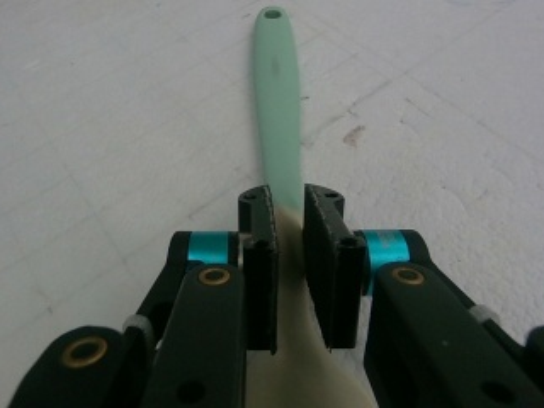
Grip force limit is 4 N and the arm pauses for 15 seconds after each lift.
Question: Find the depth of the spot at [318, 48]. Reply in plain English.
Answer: The spot at [318, 48] is at a depth of 15.8 cm.

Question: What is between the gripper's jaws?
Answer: a kitchen utensil

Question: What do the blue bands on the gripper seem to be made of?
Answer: They seem to be made of shiny metal.

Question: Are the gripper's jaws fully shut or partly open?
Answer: partly open

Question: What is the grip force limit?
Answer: The grip force limit is 4 N.

